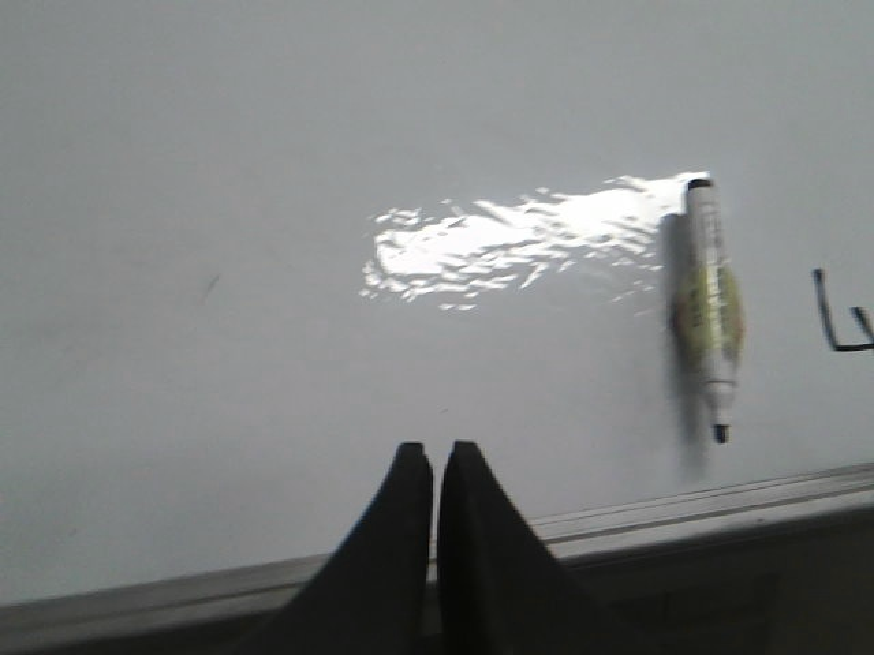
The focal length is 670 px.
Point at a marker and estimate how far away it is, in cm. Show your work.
Pixel: (708, 317)
Endpoints: (687, 184), (727, 439)
Size in the image = √((727 − 687)² + (439 − 184)²) = 258 px
True size ≈ 11.9 cm
Depth = focal length × true size ÷ size in the image = 670 × 11.9 ÷ 258 = 30.9 cm
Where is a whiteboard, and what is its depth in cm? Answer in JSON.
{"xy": [223, 355], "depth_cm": 30.0}
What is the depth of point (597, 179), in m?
0.34
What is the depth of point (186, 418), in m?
0.29
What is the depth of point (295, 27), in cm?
36.0
